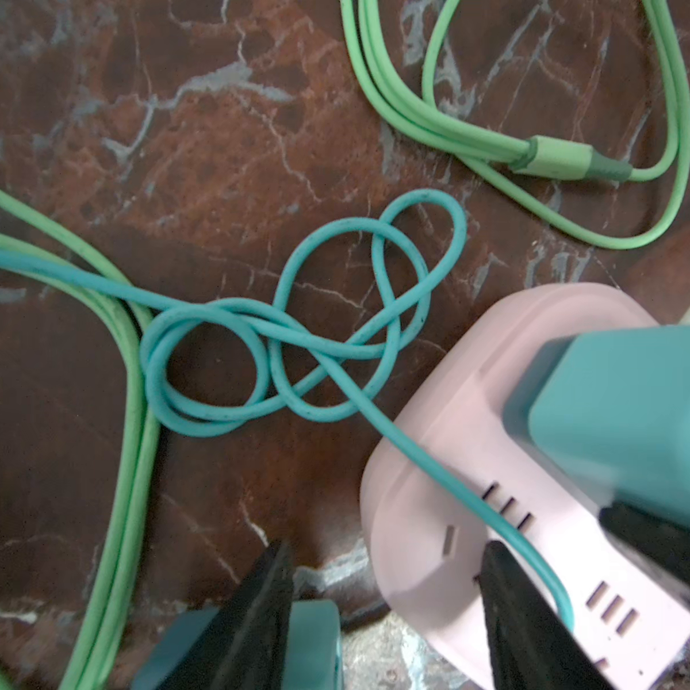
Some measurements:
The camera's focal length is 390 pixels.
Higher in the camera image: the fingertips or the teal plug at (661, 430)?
The teal plug at (661, 430)
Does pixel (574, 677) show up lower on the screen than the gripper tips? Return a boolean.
True
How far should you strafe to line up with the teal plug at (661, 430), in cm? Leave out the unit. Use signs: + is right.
4.0
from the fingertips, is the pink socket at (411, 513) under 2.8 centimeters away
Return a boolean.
True
